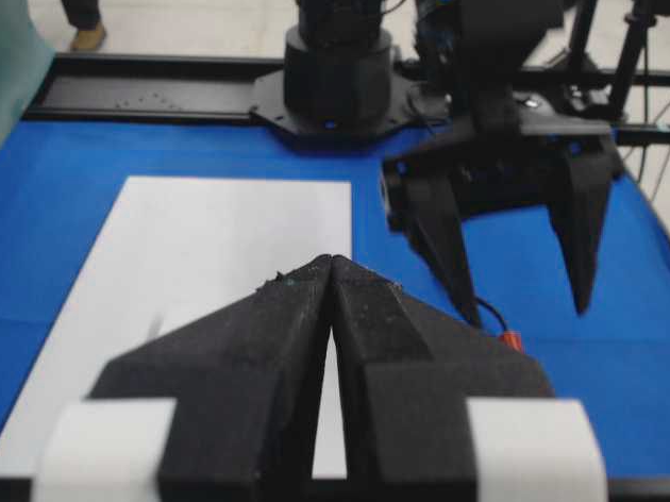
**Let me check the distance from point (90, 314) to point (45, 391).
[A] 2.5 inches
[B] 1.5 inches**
A

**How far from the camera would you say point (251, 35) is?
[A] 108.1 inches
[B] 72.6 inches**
B

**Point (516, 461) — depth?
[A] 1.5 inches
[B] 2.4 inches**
B

